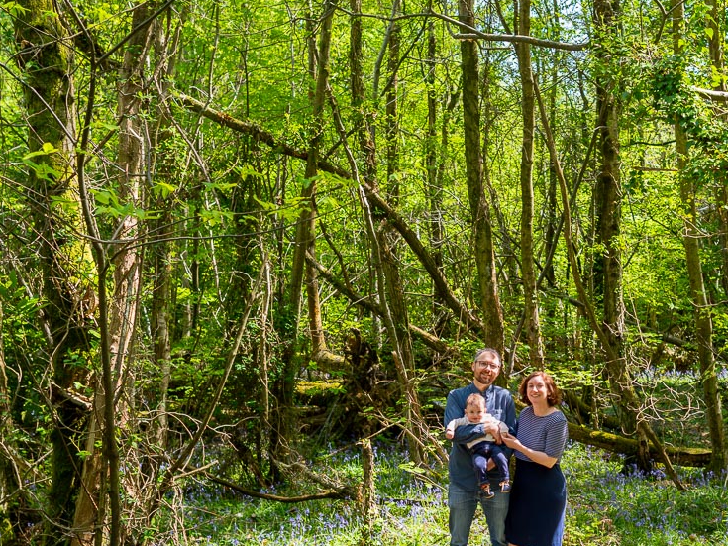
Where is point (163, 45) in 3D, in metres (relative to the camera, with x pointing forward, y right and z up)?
(5.33, -1.09, 1.27)

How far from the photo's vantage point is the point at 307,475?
11228mm

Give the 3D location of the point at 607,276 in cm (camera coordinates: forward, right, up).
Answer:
(1195, 324, -5)

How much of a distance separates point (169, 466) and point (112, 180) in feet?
5.45

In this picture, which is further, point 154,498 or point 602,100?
point 602,100

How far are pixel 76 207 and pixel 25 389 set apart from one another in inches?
112

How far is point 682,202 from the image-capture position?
9473 millimetres

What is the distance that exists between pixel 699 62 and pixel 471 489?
182 inches

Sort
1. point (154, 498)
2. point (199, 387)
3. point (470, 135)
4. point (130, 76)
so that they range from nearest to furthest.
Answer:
point (130, 76) < point (154, 498) < point (199, 387) < point (470, 135)

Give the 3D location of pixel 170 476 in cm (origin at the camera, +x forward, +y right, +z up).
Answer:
(537, -104, -112)

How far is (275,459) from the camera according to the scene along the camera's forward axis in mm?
11749

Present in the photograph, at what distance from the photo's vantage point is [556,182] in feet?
56.4

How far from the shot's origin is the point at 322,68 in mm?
10978

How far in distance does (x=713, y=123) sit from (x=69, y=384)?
5.14 m

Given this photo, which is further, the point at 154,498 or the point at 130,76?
the point at 154,498

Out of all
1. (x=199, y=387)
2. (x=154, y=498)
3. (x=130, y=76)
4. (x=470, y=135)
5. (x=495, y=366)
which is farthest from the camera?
(x=470, y=135)

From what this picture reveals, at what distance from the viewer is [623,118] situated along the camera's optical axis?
15457 millimetres

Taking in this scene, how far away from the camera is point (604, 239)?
1196 centimetres

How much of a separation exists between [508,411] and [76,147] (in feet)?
13.2

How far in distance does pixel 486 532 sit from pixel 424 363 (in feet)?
22.6

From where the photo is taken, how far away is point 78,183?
4161 mm

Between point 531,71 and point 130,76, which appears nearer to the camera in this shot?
point 130,76

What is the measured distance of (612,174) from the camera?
12.1 m
